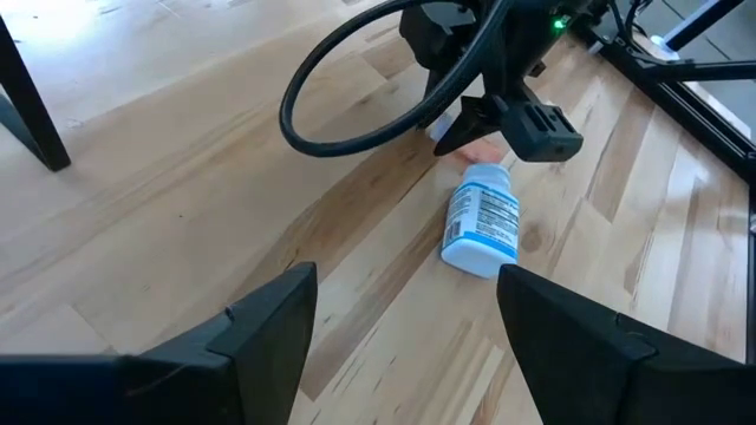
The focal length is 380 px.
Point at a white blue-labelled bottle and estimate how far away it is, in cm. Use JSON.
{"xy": [483, 221], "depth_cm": 27.5}
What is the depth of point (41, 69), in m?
0.241
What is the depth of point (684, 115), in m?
0.561
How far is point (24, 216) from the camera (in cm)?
20.0
